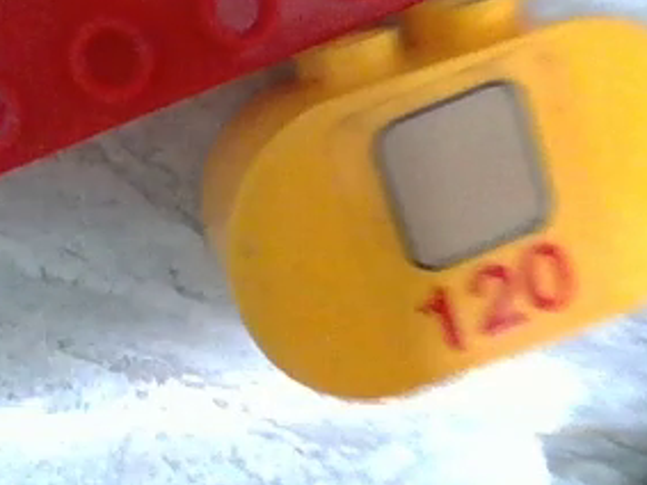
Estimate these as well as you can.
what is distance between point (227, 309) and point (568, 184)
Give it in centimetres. 5.4cm
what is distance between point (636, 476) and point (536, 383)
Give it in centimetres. 2.9cm
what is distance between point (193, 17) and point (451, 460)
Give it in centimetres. 8.7cm
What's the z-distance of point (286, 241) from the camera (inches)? 4.0in
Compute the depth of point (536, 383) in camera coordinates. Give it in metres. 0.152m
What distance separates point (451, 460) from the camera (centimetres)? 15.2cm
